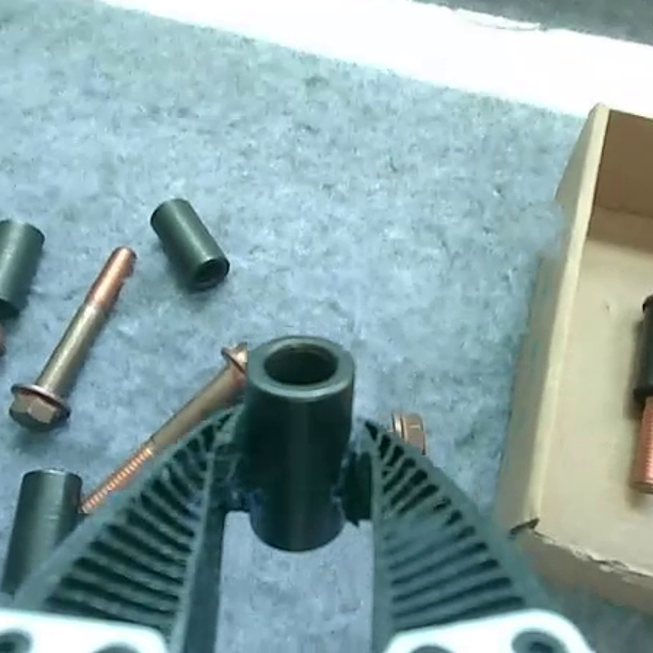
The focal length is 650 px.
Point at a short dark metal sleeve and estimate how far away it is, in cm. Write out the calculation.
Location: (198, 261)
Edge pixels: (161, 205), (214, 285)
Size in the image = sqrt((214 - 161)**2 + (285 - 205)**2) = 96 px
Actual size ~ 3.7 cm
Distance = focal length * actual size / size in the image = 650 * 3.7 / 96 = 25.1 cm
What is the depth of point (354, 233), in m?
0.27
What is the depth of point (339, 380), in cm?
10.8
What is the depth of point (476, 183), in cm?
28.0
